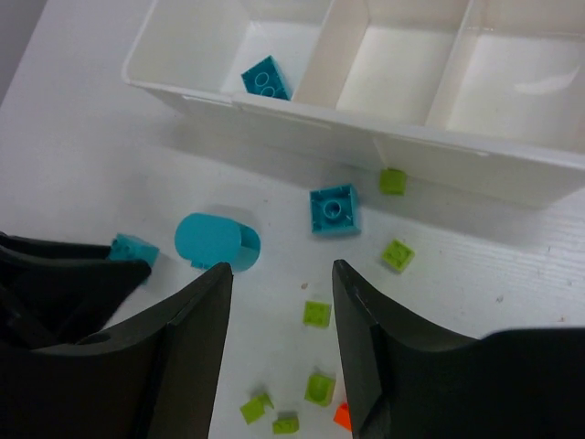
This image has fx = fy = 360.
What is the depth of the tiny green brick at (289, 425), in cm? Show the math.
Physical size ≈ 1.9 cm
Opposite edges: (272, 425), (299, 425)
Size in pixels = 299 − 272 = 27 px
Depth = focal length × physical size ÷ size in pixels = 360 × 1.9 ÷ 27 = 25.3 cm
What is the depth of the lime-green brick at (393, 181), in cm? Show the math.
Physical size ≈ 1.7 cm
Opposite edges: (379, 181), (405, 182)
Size in pixels = √((405 − 379)² + (182 − 181)²) = 26 px
Depth = focal length × physical size ÷ size in pixels = 360 × 1.7 ÷ 26 = 23.5 cm
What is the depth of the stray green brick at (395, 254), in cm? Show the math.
Physical size ≈ 1.7 cm
Opposite edges: (386, 248), (408, 263)
Size in pixels = √((408 − 386)² + (263 − 248)²) = 27 px
Depth = focal length × physical size ÷ size in pixels = 360 × 1.7 ÷ 27 = 22.7 cm
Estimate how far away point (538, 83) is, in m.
0.237
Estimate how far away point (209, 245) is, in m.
0.275
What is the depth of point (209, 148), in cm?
34.0
